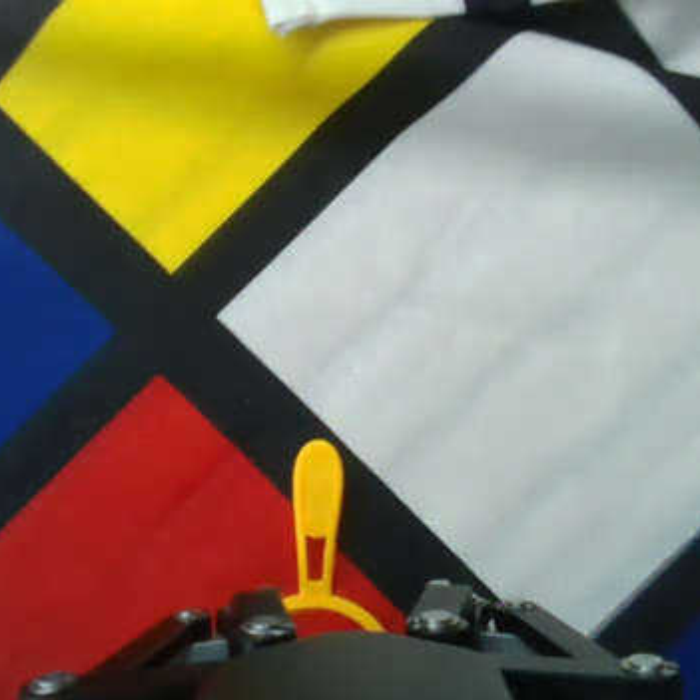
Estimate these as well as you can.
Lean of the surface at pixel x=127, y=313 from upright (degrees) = 90
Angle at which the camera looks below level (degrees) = 87
